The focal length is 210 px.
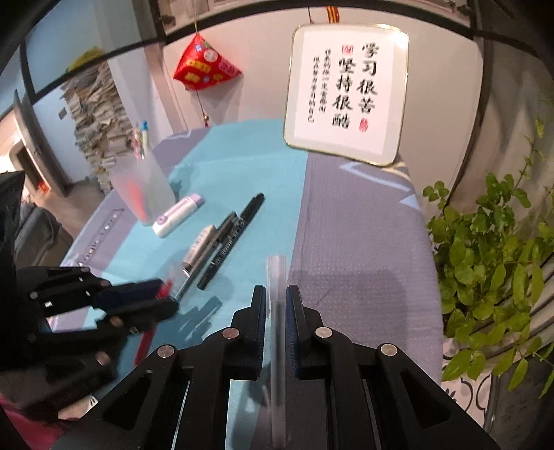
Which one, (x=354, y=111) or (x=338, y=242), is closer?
(x=338, y=242)

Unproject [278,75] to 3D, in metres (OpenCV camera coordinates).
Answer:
(0.011, -0.485, 0.510)

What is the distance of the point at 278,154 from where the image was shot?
337 mm

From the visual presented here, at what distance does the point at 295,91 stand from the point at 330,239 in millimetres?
260

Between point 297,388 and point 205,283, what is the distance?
0.129 m

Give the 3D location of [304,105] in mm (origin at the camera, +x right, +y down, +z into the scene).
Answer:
(49, -215, 301)

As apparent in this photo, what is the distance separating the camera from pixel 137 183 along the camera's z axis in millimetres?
226

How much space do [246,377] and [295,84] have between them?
38.4 centimetres

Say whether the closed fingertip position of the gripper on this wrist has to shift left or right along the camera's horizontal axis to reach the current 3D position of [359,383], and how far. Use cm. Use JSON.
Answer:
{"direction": "right", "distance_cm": 2.6}

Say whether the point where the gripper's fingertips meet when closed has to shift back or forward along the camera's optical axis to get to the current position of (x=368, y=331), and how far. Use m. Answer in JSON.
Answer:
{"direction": "forward", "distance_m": 0.021}

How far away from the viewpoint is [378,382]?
5.7cm

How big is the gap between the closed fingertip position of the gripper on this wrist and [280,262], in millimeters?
21

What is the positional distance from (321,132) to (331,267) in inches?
8.90

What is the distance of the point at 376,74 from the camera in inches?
8.65

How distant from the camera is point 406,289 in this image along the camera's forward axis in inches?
6.54

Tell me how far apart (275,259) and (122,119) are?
3.837 feet

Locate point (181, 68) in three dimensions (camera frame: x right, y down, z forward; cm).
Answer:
(-25.3, -45.6, 40.3)

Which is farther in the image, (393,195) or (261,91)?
(261,91)

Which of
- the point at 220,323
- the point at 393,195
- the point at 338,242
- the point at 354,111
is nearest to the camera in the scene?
the point at 220,323

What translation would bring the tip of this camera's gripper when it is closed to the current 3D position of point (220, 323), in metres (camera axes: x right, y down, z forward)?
(-0.050, 0.041, 0.044)

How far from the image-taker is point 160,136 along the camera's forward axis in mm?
715

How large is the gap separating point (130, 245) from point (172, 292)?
0.178m

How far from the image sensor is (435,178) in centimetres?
61.9

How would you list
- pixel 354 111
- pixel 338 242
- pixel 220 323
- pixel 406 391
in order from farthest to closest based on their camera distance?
1. pixel 354 111
2. pixel 338 242
3. pixel 220 323
4. pixel 406 391

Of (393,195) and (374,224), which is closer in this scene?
(374,224)

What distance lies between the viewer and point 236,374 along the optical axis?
0.067m

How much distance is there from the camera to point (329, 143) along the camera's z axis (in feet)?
1.009
